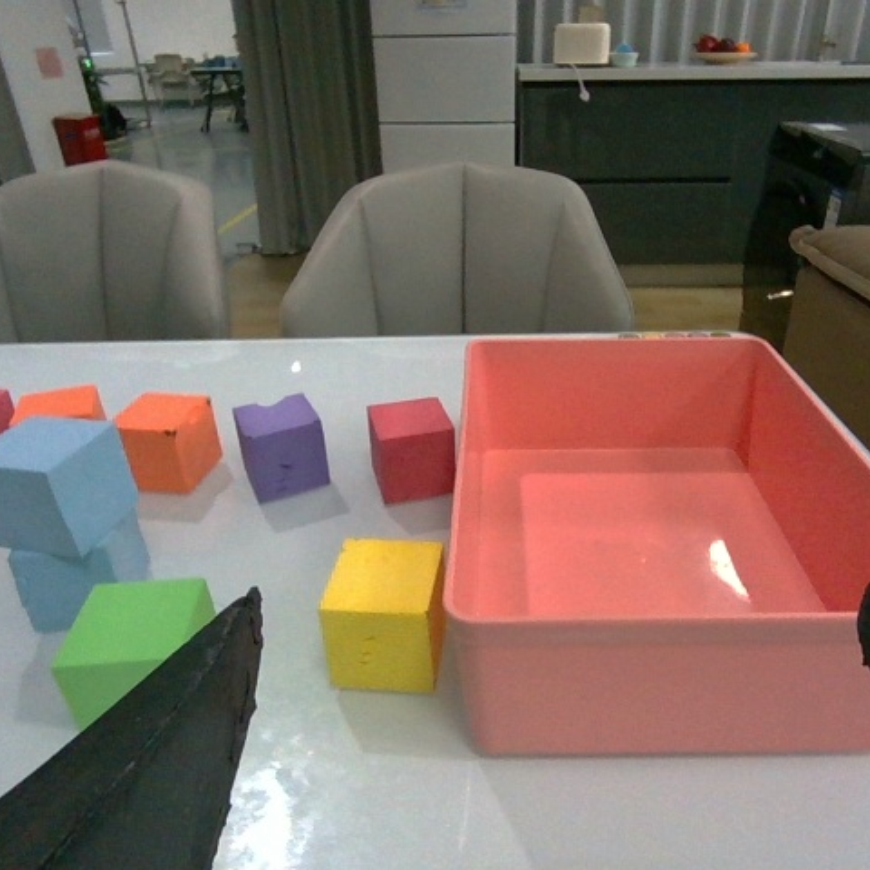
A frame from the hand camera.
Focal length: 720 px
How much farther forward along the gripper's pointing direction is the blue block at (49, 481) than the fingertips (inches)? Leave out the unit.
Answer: 10.0
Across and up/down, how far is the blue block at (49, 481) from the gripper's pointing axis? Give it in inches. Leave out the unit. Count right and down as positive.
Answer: [-9.5, 5.7]
